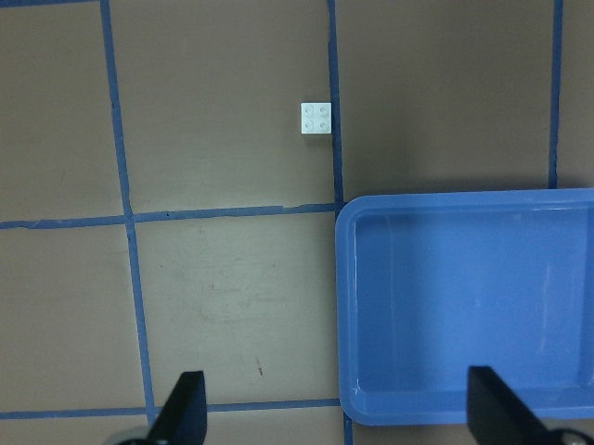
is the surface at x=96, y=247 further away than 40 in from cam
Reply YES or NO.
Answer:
NO
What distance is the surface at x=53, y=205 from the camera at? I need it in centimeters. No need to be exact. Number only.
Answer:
49
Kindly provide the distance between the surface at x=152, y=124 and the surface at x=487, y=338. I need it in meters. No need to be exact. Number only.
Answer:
0.46
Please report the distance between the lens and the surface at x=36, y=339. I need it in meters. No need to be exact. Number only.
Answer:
0.52
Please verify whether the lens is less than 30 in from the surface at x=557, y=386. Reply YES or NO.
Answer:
YES
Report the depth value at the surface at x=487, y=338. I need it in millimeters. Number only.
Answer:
507
